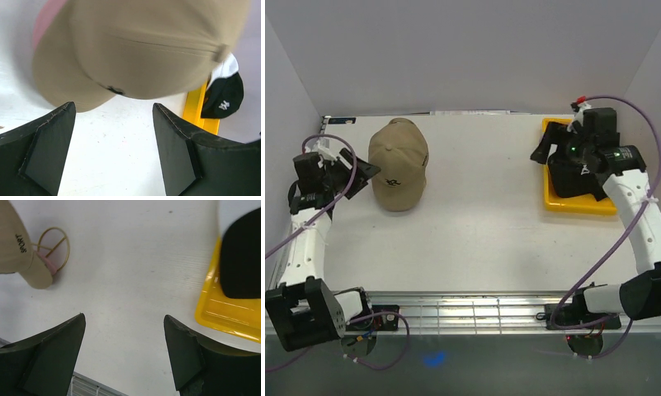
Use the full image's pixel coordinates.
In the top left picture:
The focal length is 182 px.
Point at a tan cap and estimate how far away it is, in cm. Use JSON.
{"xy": [151, 34], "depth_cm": 14.9}
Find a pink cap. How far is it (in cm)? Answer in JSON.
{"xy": [52, 9], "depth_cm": 22.6}
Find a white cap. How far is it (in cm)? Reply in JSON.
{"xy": [228, 66], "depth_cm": 68.8}
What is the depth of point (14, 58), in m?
0.262
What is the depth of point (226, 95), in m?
0.663
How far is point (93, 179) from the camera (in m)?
0.383
